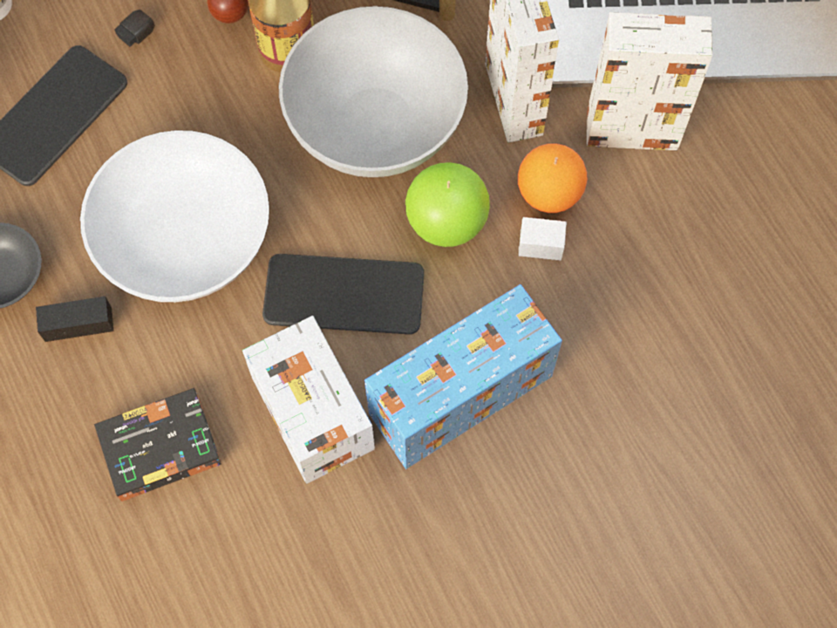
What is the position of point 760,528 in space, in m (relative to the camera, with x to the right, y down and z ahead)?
(0.310, 0.194, 1.233)

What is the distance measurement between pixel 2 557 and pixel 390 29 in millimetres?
631

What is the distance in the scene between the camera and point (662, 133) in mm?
1342

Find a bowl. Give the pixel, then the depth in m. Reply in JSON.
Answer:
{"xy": [373, 91], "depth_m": 1.395}

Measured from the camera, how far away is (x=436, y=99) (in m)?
1.38

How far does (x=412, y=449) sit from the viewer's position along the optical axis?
47.49 inches

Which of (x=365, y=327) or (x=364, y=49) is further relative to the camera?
(x=364, y=49)

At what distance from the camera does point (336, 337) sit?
51.20 inches

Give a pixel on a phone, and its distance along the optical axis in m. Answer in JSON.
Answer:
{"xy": [344, 293], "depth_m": 1.308}

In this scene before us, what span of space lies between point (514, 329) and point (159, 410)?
0.33m

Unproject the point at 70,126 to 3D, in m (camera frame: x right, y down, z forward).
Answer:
(-0.351, -0.189, 1.375)

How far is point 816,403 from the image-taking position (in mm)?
1276

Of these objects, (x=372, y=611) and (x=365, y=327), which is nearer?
(x=372, y=611)

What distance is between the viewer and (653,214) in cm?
134.8

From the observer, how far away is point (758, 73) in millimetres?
1392

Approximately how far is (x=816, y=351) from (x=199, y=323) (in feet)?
1.93

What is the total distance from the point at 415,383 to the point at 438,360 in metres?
0.03

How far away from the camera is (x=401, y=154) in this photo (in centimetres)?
136.4

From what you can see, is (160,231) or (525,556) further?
(160,231)
